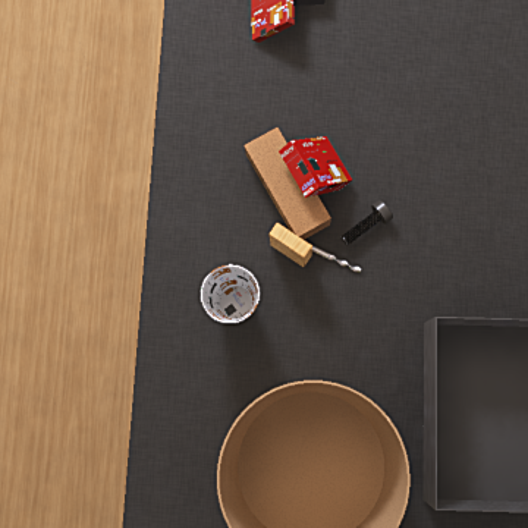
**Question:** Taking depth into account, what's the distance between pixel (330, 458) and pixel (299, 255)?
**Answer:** 25.9 centimeters

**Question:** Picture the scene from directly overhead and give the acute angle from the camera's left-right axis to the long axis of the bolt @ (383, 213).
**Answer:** 37 degrees

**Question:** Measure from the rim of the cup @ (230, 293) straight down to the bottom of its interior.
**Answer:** 9.3 centimeters

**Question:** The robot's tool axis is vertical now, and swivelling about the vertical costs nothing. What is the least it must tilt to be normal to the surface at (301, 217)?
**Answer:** 0 degrees

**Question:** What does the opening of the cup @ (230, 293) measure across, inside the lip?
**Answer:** 6.7 centimeters

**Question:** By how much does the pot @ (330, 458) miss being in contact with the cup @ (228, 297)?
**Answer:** 9.1 centimeters

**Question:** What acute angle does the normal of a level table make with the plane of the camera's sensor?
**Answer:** 81 degrees

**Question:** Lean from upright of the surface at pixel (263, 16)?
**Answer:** 42 degrees

